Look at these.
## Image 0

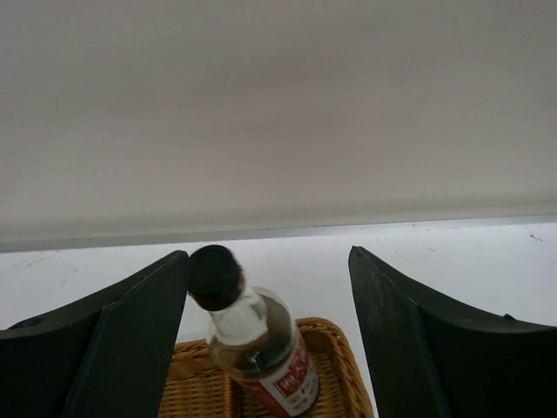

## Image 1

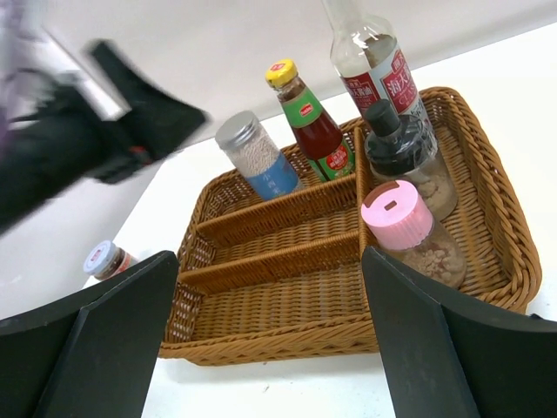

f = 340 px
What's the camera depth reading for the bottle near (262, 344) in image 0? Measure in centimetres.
I'd say 23 centimetres.
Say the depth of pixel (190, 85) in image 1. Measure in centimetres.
It's 78 centimetres away.
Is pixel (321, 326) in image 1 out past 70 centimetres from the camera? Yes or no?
no
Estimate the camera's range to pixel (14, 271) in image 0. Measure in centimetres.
Looks like 58 centimetres.
